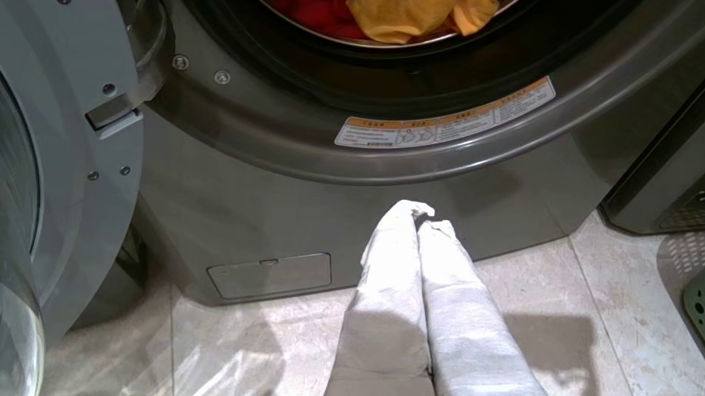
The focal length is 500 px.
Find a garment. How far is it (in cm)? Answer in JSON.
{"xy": [402, 5], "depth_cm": 47.9}
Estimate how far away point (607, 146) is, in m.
0.580
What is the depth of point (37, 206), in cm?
29.8
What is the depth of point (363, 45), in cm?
50.0
